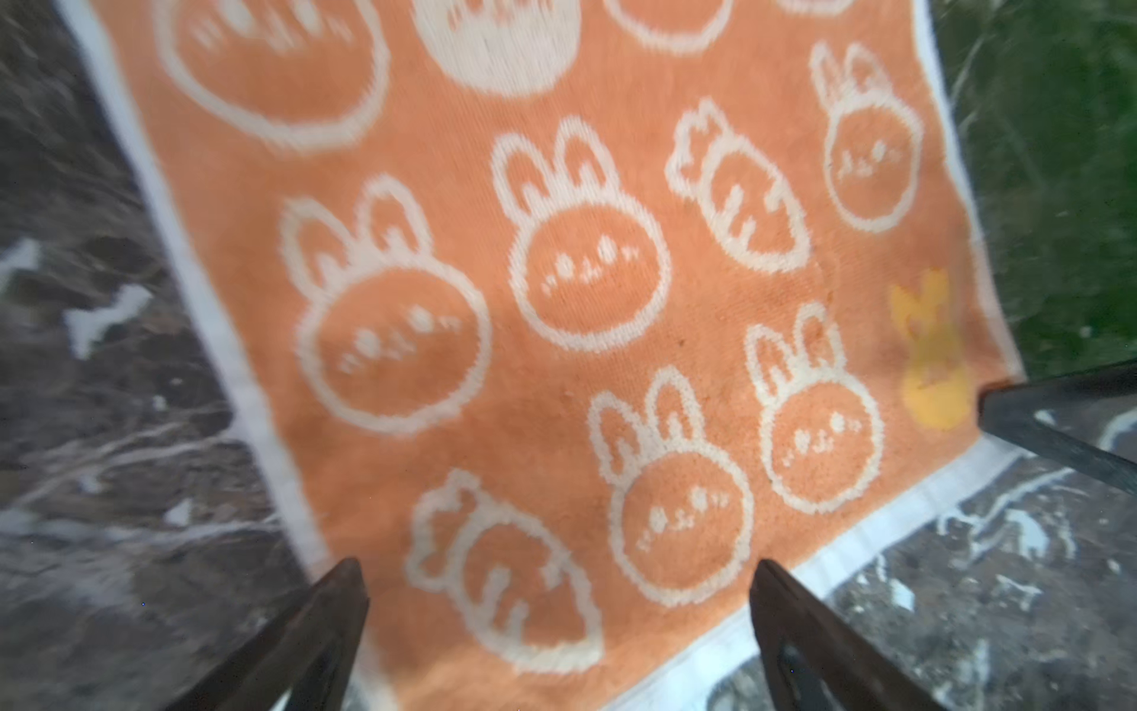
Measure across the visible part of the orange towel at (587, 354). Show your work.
Actual size ≈ 29.3 cm
Opposite edges: (212, 354), (1015, 354)
Apparent size = 1015 - 212 = 803 px
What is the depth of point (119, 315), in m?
0.102
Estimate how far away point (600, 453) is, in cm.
12.3
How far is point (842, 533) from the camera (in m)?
0.148
